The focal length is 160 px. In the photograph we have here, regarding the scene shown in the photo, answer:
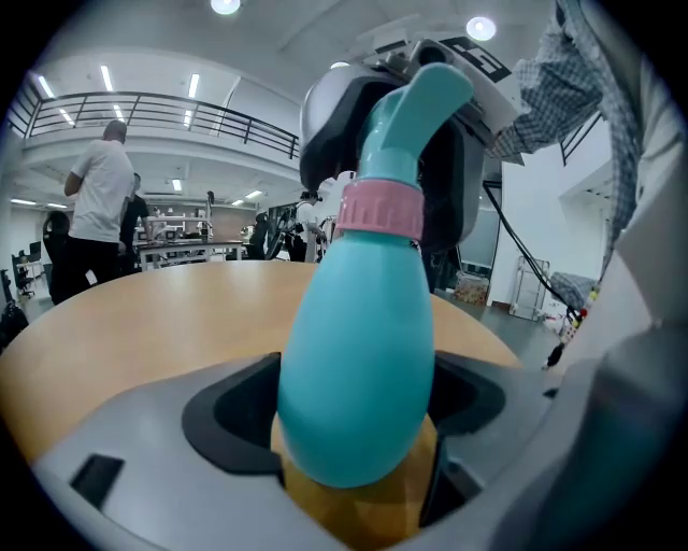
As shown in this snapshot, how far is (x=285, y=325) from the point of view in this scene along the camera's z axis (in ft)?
0.715

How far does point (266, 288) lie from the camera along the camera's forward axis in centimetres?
35.8

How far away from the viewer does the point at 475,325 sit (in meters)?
0.252

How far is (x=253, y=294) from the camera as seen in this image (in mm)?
315

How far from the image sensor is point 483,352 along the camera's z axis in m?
0.173

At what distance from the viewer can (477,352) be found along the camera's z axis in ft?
0.571

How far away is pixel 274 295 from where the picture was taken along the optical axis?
32.5 centimetres

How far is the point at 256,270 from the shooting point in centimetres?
51.8

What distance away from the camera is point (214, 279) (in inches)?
14.71
